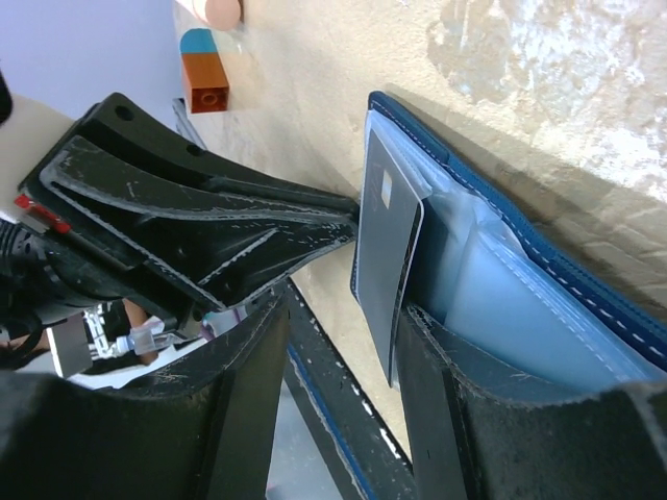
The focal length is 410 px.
How far away from the viewer does pixel (x=341, y=152) sit? (in inches) Round it. Digits only. 8
quick q: pixel (x=591, y=279) under 2 inches from the cam? Yes or no? no
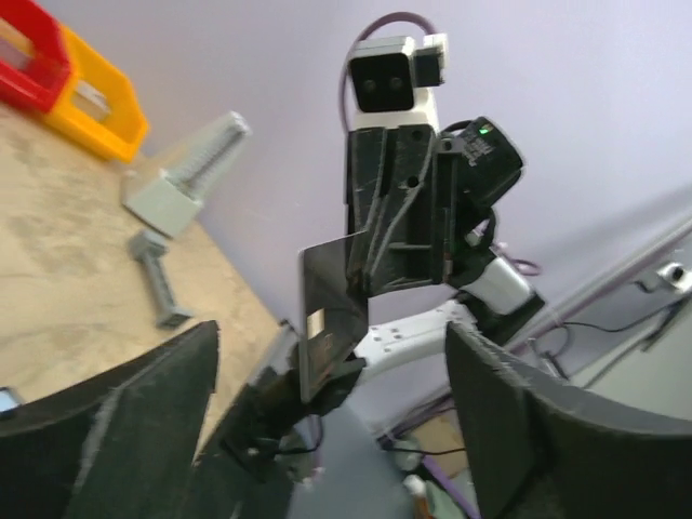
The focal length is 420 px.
How far away from the viewer does pixel (x=630, y=303) sit? (in inches) Round it. Digits only. 31
quick q: pixel (x=454, y=57) under 45 inches from the cam? Yes or no? yes
